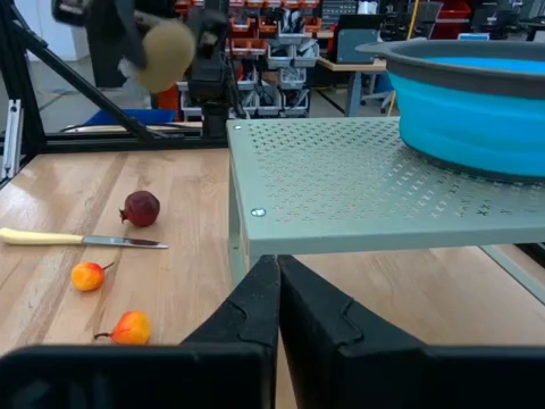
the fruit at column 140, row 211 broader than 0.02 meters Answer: Yes
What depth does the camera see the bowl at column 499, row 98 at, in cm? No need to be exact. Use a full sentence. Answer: The bowl at column 499, row 98 appears at a camera distance of 22 centimeters.
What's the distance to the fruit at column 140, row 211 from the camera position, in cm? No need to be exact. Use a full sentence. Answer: Looking through the camera, the fruit at column 140, row 211 is about 48 centimeters away.
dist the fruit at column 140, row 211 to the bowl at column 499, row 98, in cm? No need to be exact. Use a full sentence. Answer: From the fruit at column 140, row 211 to the bowl at column 499, row 98 it is 39 centimeters.
